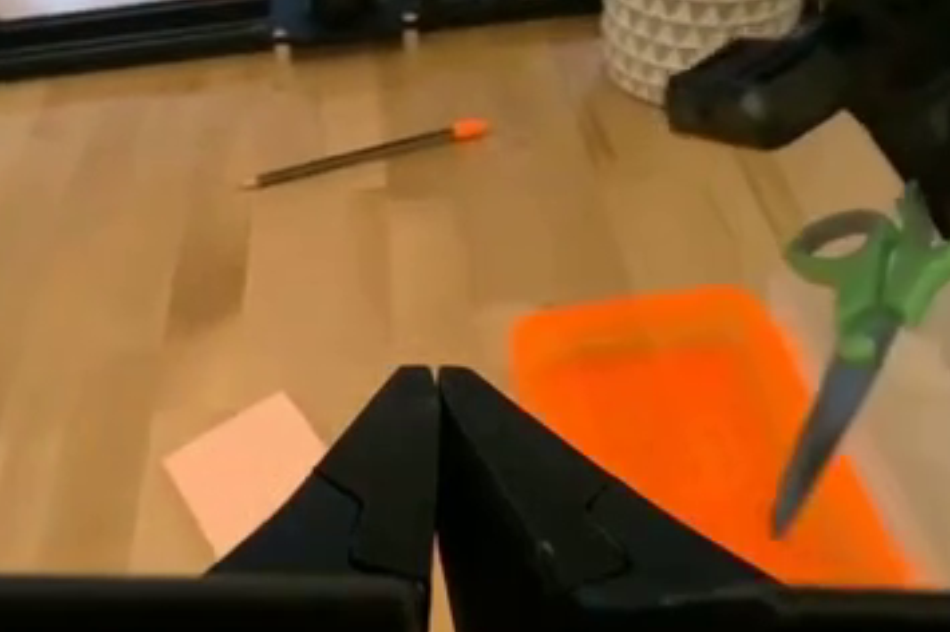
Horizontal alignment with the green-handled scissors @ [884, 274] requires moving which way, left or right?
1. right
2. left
1. right
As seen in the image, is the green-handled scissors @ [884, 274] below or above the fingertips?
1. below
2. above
2. above
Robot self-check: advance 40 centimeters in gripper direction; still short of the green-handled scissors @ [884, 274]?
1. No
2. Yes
1. No
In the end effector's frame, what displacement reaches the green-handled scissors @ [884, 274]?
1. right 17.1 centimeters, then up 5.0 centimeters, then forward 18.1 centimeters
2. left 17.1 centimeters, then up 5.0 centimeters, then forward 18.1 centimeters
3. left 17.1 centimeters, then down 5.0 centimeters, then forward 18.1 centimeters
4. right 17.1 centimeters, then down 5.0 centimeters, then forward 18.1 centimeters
4. right 17.1 centimeters, then down 5.0 centimeters, then forward 18.1 centimeters
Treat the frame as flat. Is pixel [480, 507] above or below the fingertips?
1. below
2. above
1. below
